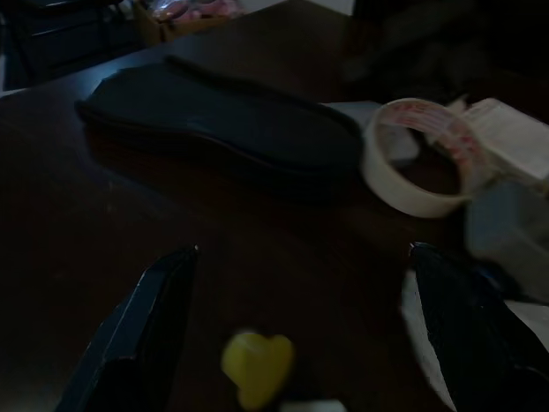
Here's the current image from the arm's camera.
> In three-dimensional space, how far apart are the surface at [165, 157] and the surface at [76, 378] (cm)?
Estimated: 20.5 centimetres.
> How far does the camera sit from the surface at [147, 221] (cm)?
Maybe 21.4 centimetres.
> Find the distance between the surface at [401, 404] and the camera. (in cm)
The depth is 15.3 centimetres.
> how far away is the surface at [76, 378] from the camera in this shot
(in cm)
6.3 centimetres, roughly.
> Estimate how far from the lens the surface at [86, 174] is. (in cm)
It's roughly 23.9 centimetres from the lens.
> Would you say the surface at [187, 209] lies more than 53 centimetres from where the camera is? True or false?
false
